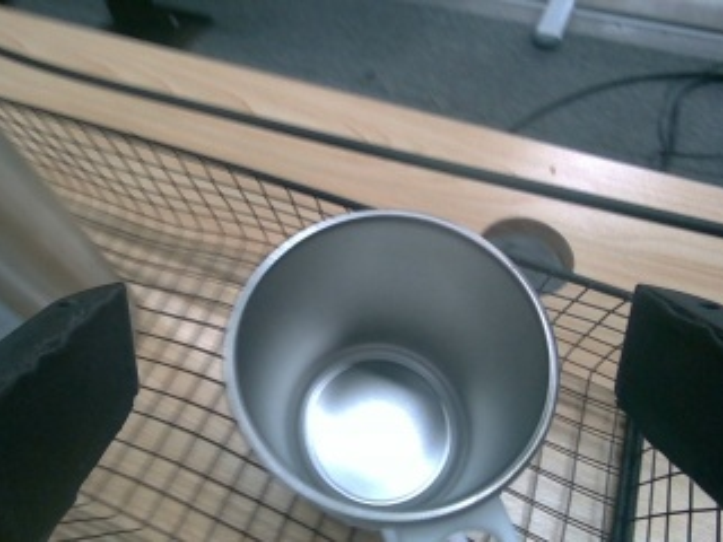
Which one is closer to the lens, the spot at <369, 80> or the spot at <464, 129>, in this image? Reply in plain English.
Should be the spot at <464, 129>.
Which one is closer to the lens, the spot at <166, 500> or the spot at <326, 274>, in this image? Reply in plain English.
Should be the spot at <326, 274>.
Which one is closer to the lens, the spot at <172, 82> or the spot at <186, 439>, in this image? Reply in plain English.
Should be the spot at <186, 439>.
